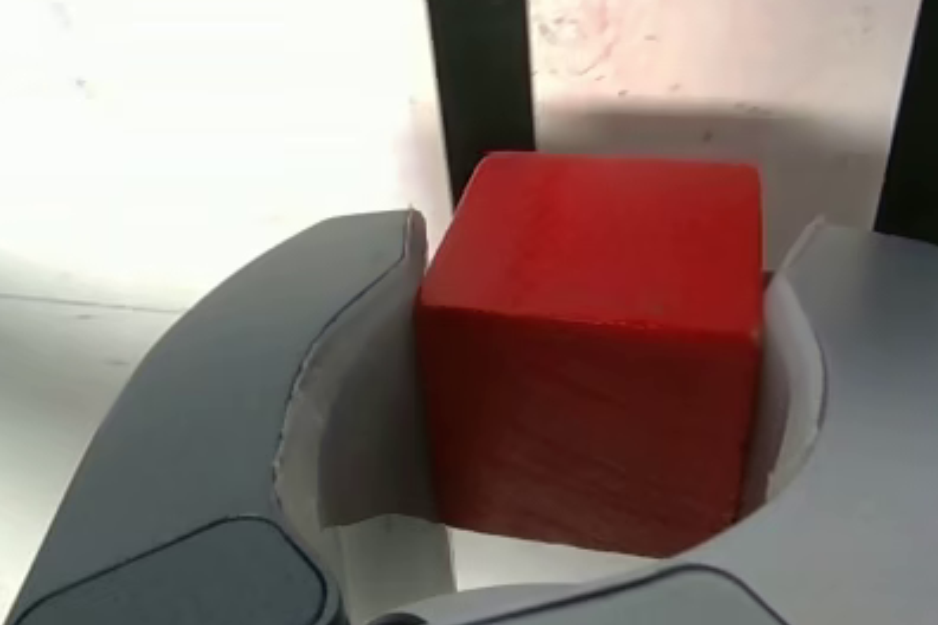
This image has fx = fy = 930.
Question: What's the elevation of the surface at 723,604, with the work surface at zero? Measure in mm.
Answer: 116 millimetres

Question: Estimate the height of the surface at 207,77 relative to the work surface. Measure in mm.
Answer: 0 millimetres

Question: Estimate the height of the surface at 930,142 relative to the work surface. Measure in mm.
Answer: 0 millimetres

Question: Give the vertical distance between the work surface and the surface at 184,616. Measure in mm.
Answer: 122 millimetres

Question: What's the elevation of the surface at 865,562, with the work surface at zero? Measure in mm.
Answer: 111 millimetres

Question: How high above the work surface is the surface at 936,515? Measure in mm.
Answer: 105 millimetres

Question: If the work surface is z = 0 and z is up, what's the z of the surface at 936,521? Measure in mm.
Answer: 106 millimetres

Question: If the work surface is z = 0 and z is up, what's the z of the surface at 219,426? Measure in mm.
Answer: 103 millimetres

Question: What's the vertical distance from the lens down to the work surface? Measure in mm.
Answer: 153 millimetres

